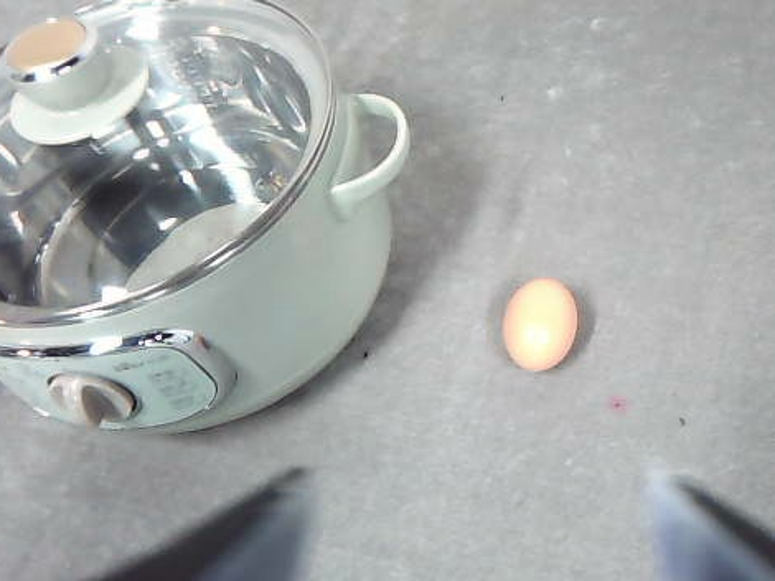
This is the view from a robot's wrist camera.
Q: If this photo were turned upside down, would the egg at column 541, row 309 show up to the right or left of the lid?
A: left
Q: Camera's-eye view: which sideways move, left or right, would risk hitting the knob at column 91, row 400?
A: left
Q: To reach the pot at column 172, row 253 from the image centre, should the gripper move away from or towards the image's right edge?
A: away from
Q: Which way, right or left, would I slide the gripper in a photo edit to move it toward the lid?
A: left
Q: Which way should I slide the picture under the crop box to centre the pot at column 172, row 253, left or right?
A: right
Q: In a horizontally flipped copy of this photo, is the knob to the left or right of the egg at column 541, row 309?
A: right
